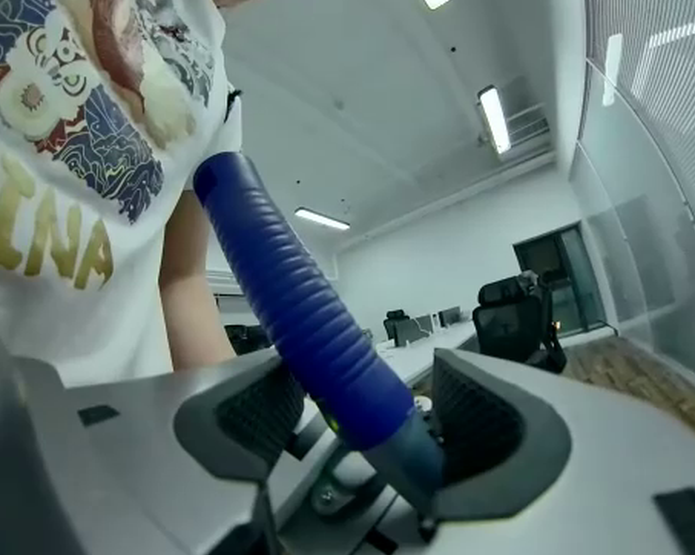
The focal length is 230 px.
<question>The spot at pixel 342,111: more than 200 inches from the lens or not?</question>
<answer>no</answer>
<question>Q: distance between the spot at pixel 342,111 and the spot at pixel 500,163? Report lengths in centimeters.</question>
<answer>300.6 centimeters</answer>
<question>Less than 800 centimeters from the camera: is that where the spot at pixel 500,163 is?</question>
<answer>yes</answer>
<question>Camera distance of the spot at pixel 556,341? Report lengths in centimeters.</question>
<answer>156.3 centimeters</answer>
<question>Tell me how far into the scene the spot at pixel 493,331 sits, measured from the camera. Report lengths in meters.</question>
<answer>1.560 meters</answer>
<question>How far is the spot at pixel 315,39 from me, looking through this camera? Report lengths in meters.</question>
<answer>1.636 meters</answer>
